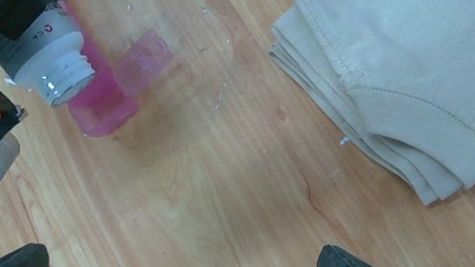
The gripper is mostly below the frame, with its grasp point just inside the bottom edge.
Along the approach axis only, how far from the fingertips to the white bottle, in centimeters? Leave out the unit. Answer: 15.2
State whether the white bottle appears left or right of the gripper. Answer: left
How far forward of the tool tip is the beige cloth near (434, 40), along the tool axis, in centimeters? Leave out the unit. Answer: 14.3
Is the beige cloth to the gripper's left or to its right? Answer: right
